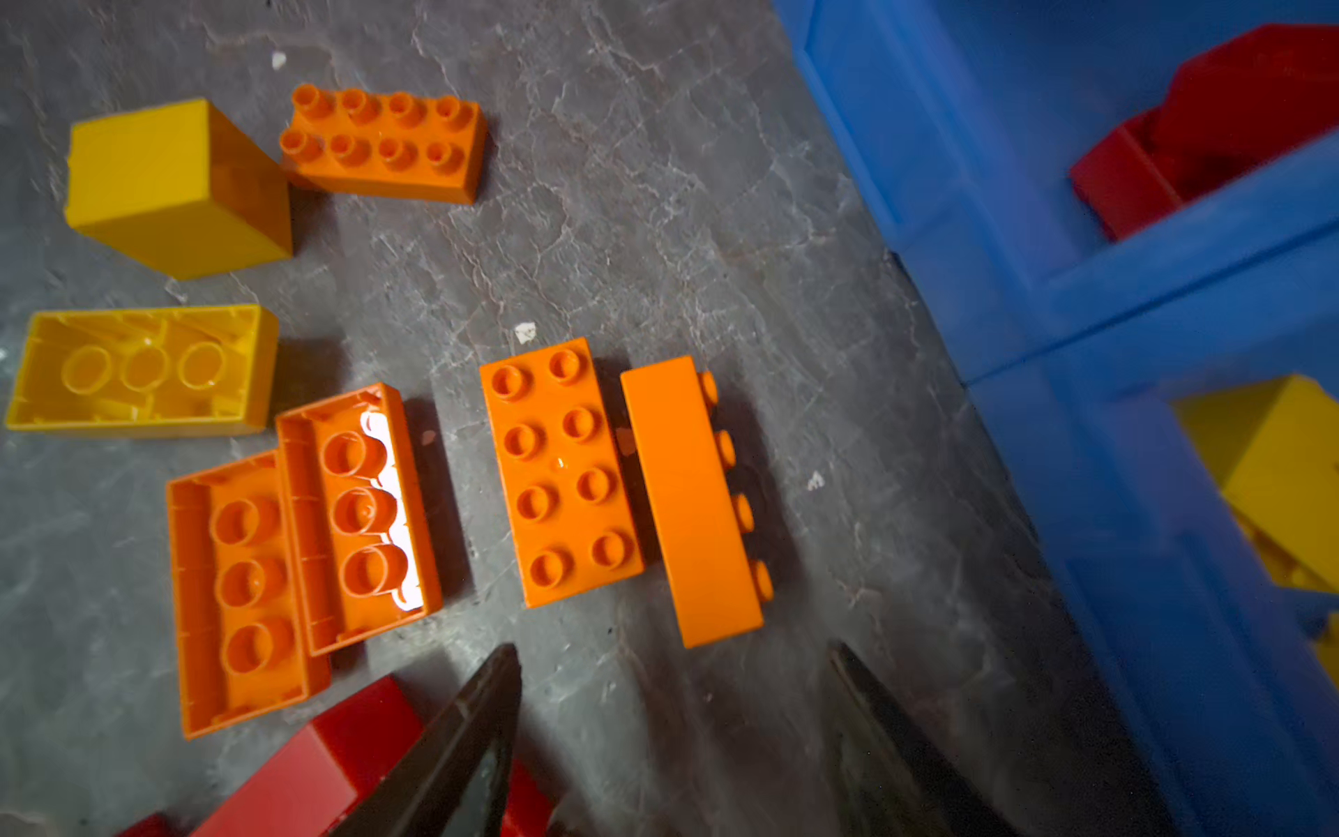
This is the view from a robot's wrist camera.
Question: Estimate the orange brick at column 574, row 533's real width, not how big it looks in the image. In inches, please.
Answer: Probably around 1.3 inches.

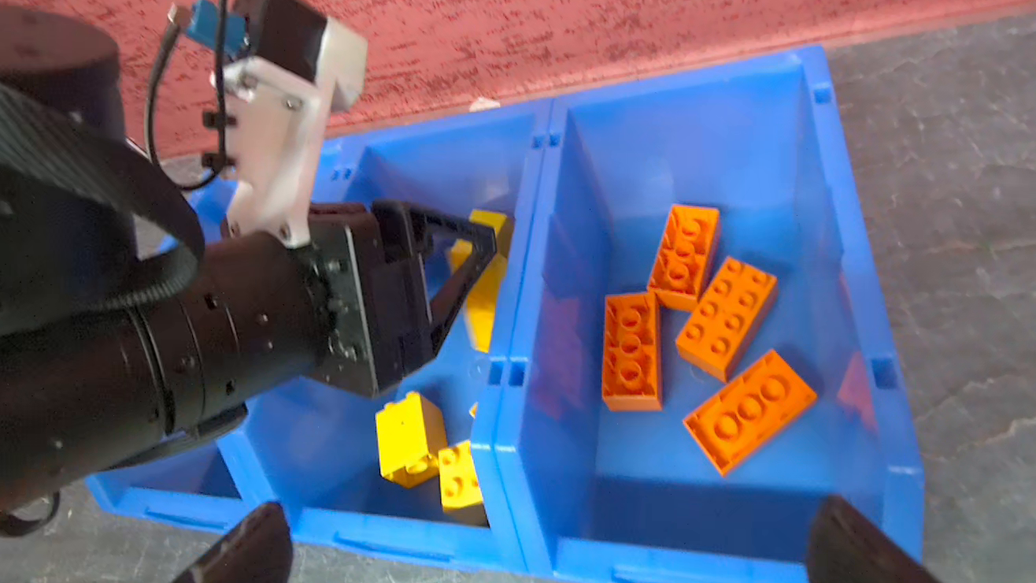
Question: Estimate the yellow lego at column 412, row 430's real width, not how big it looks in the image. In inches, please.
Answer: Probably around 1.6 inches.

